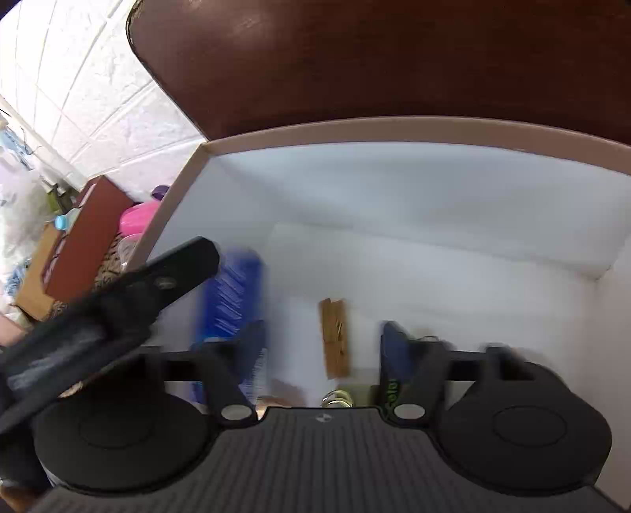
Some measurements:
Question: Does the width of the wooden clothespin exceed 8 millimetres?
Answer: Yes.

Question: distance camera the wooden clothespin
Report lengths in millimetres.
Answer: ~215 millimetres.

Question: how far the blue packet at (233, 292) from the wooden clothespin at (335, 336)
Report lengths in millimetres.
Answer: ~95 millimetres.

